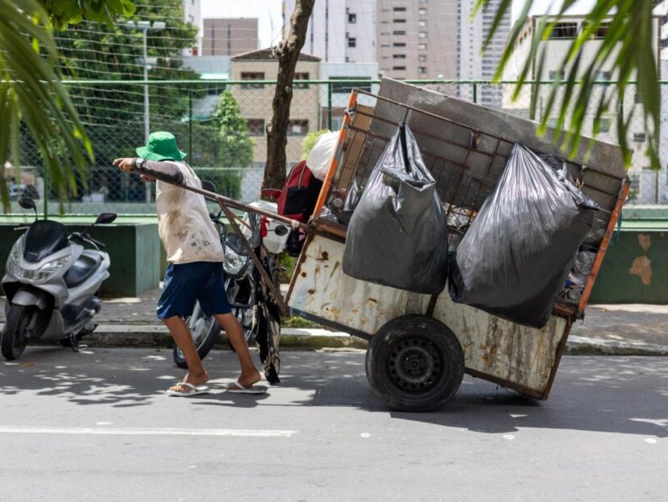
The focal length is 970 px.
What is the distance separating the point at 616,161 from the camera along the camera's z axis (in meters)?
1.12

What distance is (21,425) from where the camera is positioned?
5.55 m

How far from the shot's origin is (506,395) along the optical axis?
664 centimetres

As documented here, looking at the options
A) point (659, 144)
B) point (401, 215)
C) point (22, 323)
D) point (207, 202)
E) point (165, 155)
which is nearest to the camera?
point (659, 144)

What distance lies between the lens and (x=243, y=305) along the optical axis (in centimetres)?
734

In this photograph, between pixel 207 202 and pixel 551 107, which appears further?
pixel 207 202

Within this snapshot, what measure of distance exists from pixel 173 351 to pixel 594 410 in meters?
3.38

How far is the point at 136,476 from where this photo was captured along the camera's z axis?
4587 millimetres

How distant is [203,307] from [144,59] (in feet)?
94.2

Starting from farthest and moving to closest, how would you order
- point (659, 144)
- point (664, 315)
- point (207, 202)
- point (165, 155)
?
point (207, 202), point (664, 315), point (165, 155), point (659, 144)

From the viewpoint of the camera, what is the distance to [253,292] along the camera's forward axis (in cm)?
705

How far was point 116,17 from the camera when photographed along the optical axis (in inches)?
81.9

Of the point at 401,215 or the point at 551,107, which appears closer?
the point at 551,107

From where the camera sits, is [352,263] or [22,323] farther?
[22,323]

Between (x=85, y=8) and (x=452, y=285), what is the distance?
3871mm

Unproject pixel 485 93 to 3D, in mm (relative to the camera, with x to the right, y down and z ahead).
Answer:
(1145, -1183, 7286)

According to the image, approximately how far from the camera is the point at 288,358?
318 inches

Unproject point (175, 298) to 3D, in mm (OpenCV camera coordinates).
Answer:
(-1050, 312, 6383)

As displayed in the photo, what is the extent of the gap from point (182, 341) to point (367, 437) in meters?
1.68

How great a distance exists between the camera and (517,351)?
6.00m

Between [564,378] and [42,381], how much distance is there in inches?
152

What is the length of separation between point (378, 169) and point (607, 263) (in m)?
5.90

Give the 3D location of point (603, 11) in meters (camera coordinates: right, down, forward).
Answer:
(0.26, -0.23, 0.92)
